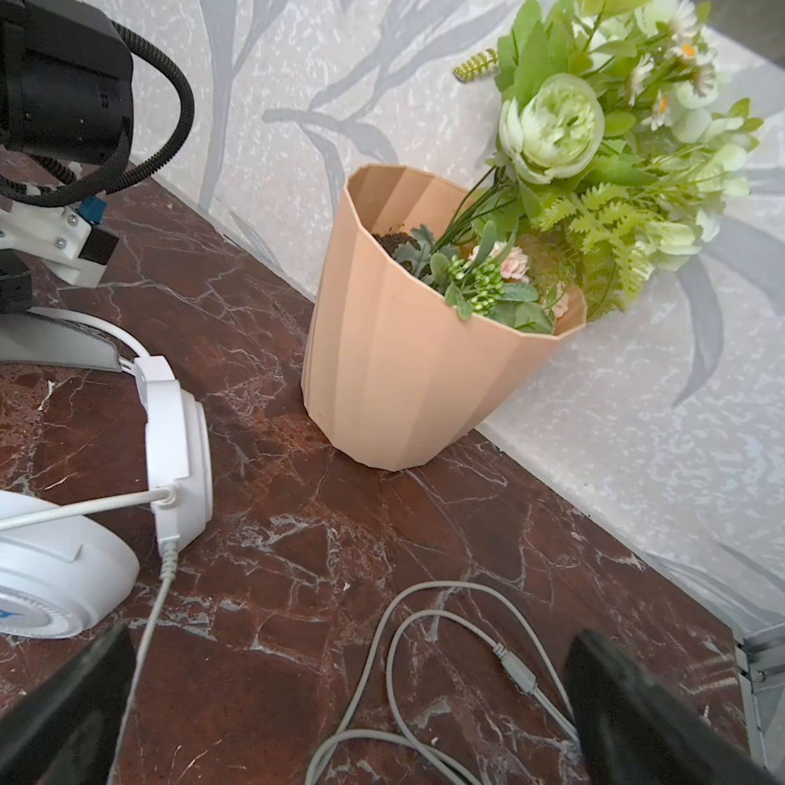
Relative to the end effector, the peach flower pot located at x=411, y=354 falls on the right.
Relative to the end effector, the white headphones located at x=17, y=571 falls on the left.
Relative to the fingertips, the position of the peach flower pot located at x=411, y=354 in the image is higher.
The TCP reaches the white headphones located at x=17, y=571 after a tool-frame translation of 13 cm left, 6 cm down and 7 cm forward.
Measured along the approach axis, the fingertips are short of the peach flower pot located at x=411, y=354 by 21 cm.
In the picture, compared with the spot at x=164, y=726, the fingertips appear higher.
